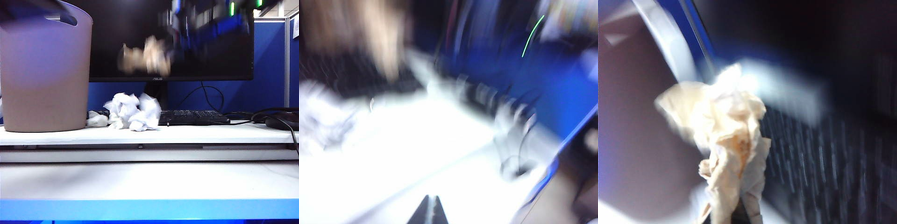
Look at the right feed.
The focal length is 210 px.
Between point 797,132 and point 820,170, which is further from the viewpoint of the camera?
point 797,132

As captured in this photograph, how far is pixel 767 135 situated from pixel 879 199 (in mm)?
178

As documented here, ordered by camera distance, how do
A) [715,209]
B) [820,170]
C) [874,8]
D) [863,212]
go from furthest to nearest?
[820,170] → [863,212] → [874,8] → [715,209]

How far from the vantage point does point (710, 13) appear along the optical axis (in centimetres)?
34.2

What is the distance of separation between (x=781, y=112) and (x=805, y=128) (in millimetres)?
59

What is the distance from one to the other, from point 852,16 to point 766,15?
105 mm

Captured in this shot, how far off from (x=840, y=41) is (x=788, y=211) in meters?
0.209

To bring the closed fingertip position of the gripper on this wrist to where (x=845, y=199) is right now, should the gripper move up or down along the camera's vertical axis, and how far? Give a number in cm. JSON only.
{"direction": "down", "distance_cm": 6.7}

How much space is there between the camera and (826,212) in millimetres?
253

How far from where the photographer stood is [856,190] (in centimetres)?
25.5

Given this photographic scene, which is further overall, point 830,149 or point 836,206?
point 830,149

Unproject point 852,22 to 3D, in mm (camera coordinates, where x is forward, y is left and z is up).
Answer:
(182, -87, 76)

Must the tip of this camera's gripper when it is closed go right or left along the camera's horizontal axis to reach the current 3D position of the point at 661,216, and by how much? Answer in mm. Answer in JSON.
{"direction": "left", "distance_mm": 125}

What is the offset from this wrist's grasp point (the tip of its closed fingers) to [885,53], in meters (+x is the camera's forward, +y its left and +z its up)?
(0.083, -0.123, 0.085)

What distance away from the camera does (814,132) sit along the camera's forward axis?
330mm

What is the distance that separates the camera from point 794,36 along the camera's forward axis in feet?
0.793

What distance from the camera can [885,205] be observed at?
23.5 cm

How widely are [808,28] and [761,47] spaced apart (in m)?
0.089

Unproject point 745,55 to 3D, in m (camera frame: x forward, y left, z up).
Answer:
(0.342, 0.008, 0.090)

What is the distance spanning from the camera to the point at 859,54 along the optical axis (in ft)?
0.647

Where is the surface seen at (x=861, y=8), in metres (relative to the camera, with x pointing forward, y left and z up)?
(0.170, -0.088, 0.082)

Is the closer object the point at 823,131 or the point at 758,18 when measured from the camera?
the point at 758,18

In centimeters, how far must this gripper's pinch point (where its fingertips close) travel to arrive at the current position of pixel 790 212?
20.4

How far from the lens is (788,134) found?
34.5 cm

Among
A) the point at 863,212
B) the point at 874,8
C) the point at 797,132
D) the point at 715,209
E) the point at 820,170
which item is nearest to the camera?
the point at 715,209

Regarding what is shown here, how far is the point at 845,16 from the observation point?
0.183 m
